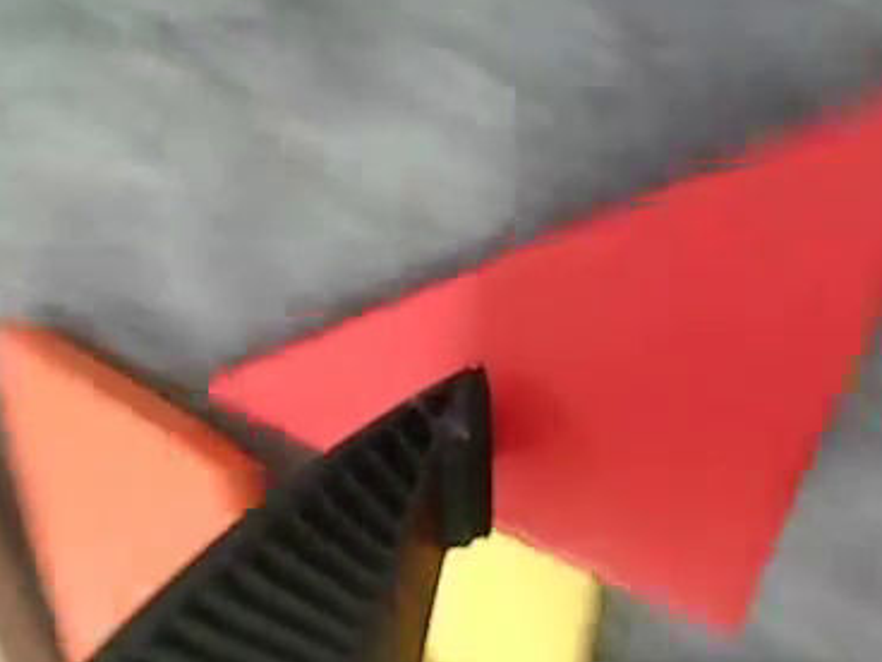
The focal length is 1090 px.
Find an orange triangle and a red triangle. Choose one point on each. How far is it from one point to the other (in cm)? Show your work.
Orange triangle: pixel (130, 485), depth ≈ 13.2 cm
Red triangle: pixel (667, 346), depth ≈ 12.1 cm
Gap across the image ≈ 6.6 cm
Depth gap = 13.2 - 12.1 = 1.1 cm
Straight-line distance = √(gap across the image² + depth gap²) = √(6.6² + 1.1²) = 6.7 cm
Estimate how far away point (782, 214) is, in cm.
11.5
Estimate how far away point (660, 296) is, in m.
0.119
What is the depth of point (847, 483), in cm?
13.1
